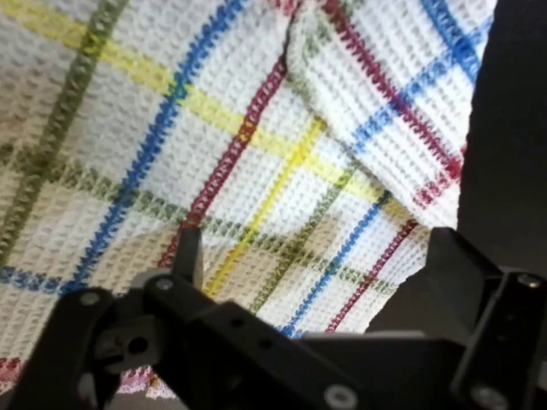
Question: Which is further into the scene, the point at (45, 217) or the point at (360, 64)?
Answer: The point at (360, 64)

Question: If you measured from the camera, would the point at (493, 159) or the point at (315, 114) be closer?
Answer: The point at (315, 114)

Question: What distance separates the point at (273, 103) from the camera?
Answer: 15.7 centimeters

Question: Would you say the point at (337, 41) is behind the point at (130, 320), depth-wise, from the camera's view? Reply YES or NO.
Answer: YES

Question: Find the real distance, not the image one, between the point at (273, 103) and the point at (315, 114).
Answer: 2.0 centimeters

